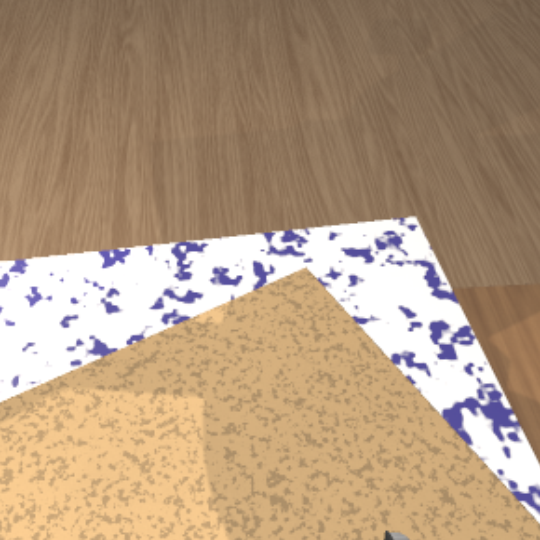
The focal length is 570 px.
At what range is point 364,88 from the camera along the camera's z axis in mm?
2145

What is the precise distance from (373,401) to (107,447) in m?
0.08

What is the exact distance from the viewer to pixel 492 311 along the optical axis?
0.30 metres

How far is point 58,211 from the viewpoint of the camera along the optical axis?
163.5 centimetres

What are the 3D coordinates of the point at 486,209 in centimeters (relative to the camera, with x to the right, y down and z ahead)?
(59.5, -15.6, 174.0)

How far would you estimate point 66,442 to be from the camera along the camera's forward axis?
0.487 ft

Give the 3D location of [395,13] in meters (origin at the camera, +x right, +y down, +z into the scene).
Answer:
(0.472, -0.983, 2.522)

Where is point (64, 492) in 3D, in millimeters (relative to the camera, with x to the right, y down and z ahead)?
(-55, 59, 138)

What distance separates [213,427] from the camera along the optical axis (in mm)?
156

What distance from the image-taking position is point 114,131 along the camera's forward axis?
191.5 centimetres

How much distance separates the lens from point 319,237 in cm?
32.6

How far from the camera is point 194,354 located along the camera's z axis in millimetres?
173

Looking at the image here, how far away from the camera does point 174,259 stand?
307 millimetres
